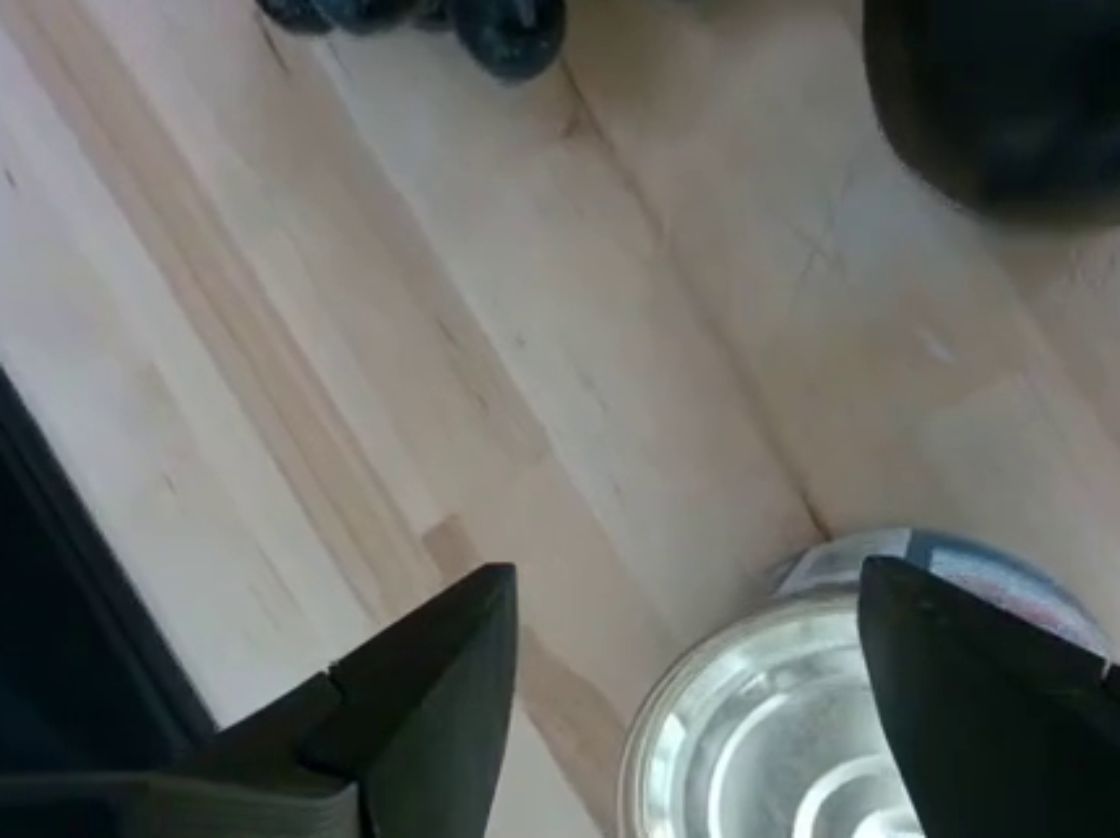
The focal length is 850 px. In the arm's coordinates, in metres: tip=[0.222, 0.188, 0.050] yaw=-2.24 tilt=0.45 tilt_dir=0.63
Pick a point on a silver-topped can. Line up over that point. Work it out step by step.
Silver-topped can: at (842, 779)
Going straight down, the gripper lands at: (814, 490)
Gap right in the picture ≈ 0.016 m
Gap up in the picture ≈ -0.031 m
Picture right, in the arm's axes = (cos(yaw), sin(yaw)) = (cos(-2.24), sin(-2.24)) = (-0.620, -0.784)
Picture up, in the arm's axes = (-sin(yaw), cos(yaw)) = (0.784, -0.620)
Move = gap right * picture right + gap up * picture up = 0.016 * (-0.620, -0.784) + (-0.031) * (0.784, -0.620) = (-0.034, 0.007) m
Target = tip + move = (0.222, 0.188) + (-0.034, 0.007) = (0.188, 0.195) m
Length of the move = sqrt((-0.034)^2 + 0.007^2) = 0.035 m
Already lined up (within 0.02 m)? 0.035 >= 0.02, so no
